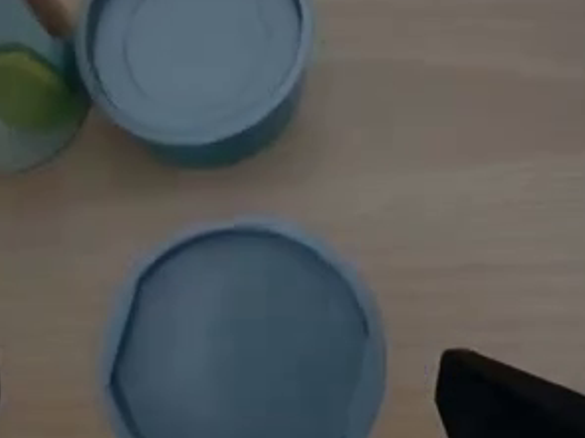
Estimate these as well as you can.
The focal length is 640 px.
- Please tell me the depth of the point at (34,12) as seen from the camera. I need it in inches. Leave out the unit.
= 6.2
- Which one is closer to the lens, the point at (58,20) or the point at (472,133), in this image?
= point at (58,20)
- The point at (576,308) or the point at (310,322): which one is nearer the camera?
= point at (310,322)
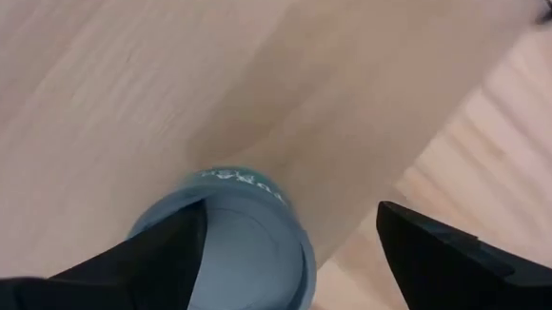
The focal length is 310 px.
- Please tell me the depth of the point at (99,103) as seen from the camera. I need it in inches. Leave out the unit.
= 4.8
- Which one is closer to the lens, the point at (209,255) or the point at (342,197), in this image?
= point at (209,255)
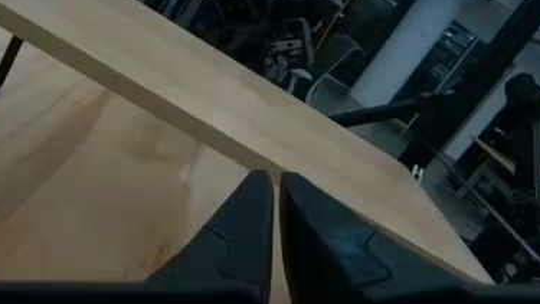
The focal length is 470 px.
- Please tell me the depth of the point at (138,239) as seen from the camera. I need it in inches. Leave out the unit.
= 15.1
- Which one is closer to the lens, the point at (172,189) or the point at (219,114), in this image?
= point at (219,114)
